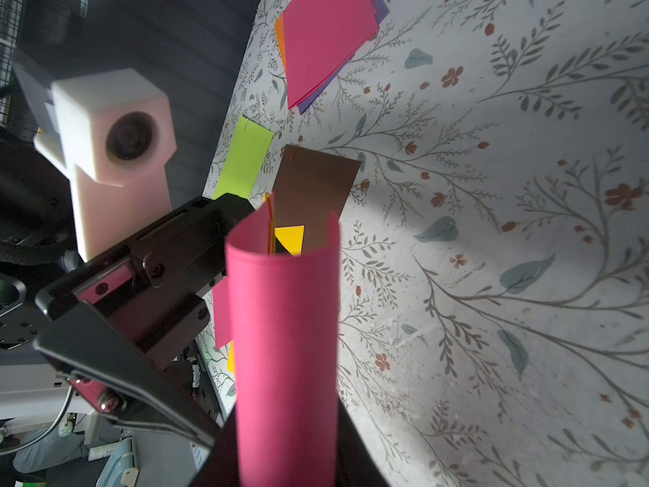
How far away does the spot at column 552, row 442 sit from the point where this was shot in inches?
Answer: Roughly 6.8 inches.
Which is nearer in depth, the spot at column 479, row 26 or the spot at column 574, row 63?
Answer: The closer one is the spot at column 574, row 63.
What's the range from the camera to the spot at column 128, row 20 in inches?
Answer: Close to 18.7 inches.
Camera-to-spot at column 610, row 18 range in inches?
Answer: I'd say 7.2 inches.
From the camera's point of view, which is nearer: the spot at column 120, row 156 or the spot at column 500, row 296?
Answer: Going with the spot at column 120, row 156.
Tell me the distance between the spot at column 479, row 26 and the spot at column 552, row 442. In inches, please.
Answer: Roughly 10.8 inches in a straight line.
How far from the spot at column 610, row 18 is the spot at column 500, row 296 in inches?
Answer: Looks like 6.6 inches.
